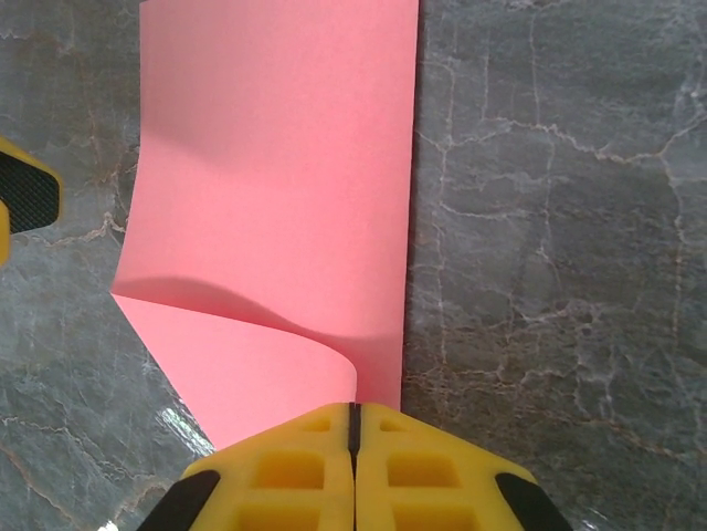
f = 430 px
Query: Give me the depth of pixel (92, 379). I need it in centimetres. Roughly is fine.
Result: around 16 cm
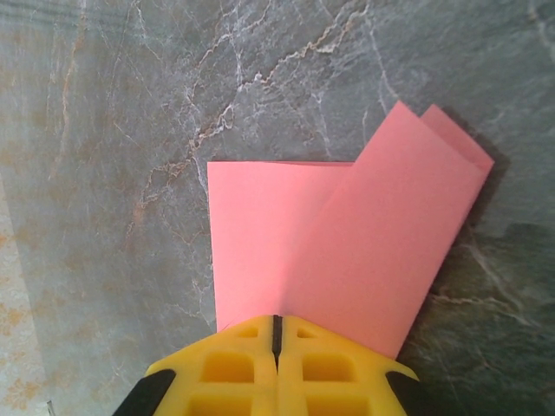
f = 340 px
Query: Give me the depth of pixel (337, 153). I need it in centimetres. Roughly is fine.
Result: around 7 cm
